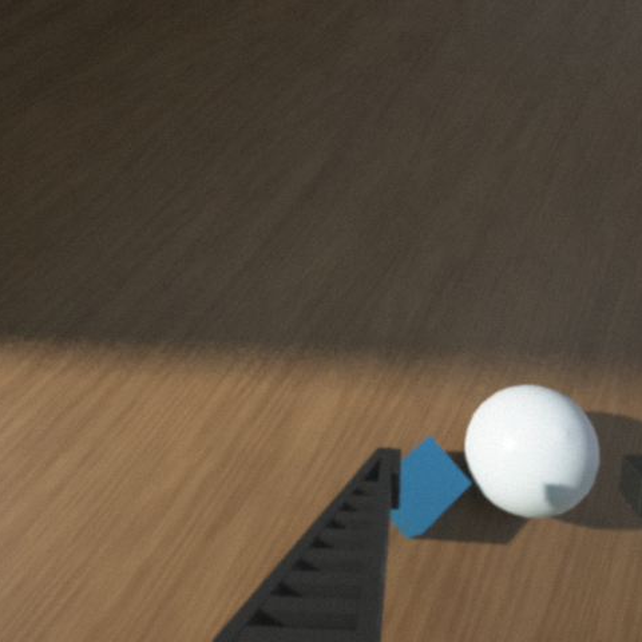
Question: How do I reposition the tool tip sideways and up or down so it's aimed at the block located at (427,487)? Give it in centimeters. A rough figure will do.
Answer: Translate 2 centimetres left and 4 centimetres down.

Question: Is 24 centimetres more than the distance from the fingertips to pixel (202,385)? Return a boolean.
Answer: true

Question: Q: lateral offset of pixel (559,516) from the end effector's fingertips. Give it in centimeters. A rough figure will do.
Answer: About 4 centimetres right, I think.

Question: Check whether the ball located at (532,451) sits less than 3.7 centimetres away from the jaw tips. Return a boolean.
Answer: false

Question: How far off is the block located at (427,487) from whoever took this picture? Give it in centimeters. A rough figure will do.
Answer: Its depth is about 21 centimetres.

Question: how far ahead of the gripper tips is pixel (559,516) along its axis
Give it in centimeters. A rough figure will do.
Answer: 8 centimetres in the pointing direction.

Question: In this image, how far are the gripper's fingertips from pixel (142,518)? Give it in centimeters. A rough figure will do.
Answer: Looks like 15 centimetres.

